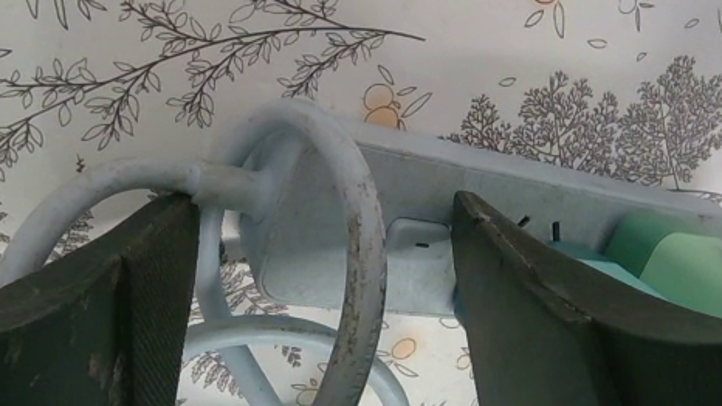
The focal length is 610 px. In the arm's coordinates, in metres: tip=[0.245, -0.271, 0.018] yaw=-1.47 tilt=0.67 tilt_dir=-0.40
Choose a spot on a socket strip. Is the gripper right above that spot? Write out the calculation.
Socket strip: at (425, 256)
Where the gripper would land: (322, 201)
Gap right in the picture ≈ 0.025 m
Gap up in the picture ≈ -0.016 m
Picture right, in the arm's axes = (cos(yaw), sin(yaw)) = (cos(-1.47), sin(-1.47)) = (0.101, -0.995)
Picture up, in the arm's axes = (-sin(yaw), cos(yaw)) = (0.995, 0.101)
Move = gap right × picture right + gap up × picture up = 0.025 × (0.101, -0.995) + (-0.016) × (0.995, 0.101) = (-0.013, -0.026) m
Goal = tip + move = (0.245, -0.271) + (-0.013, -0.026) = (0.232, -0.297) m
Distance to move = √((-0.013)² + (-0.026)²) = 0.029 m
Lined up (within 0.02 m)? 0.029 ≥ 0.02, so no
